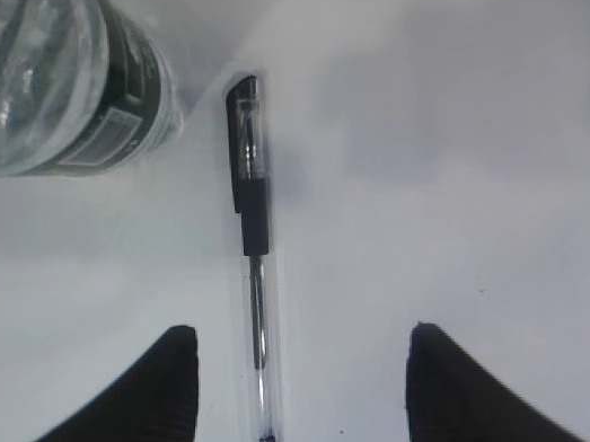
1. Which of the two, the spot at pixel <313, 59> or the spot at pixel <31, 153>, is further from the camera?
My answer is the spot at pixel <313, 59>.
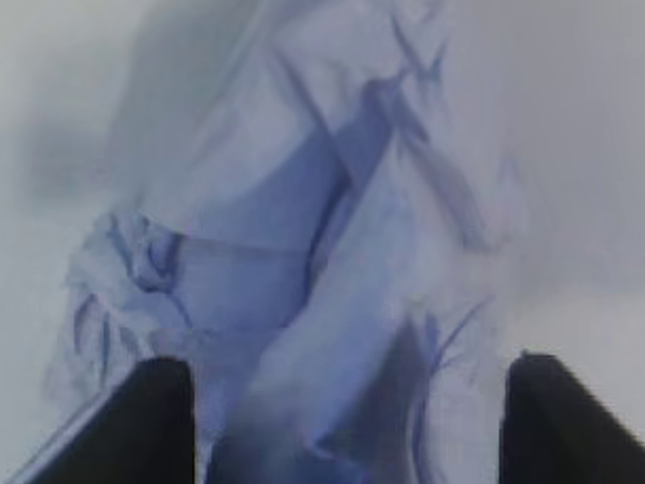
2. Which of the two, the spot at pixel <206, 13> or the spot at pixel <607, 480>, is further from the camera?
My answer is the spot at pixel <206, 13>.
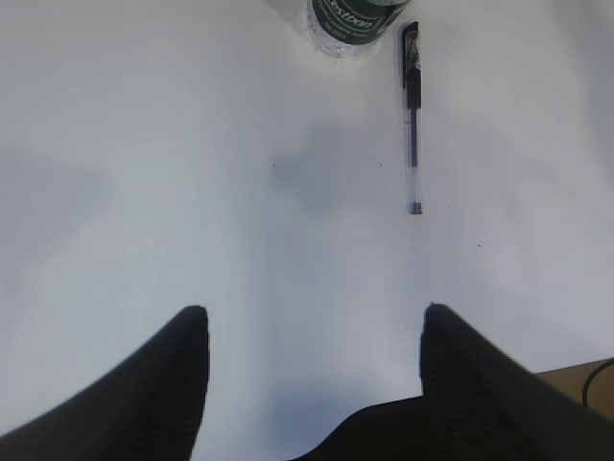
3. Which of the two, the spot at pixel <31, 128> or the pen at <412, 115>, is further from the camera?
My answer is the pen at <412, 115>.
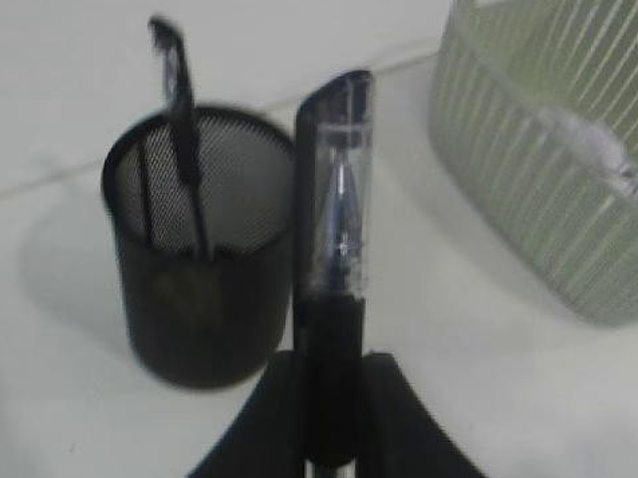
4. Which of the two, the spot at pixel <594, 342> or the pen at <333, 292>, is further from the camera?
My answer is the spot at pixel <594, 342>.
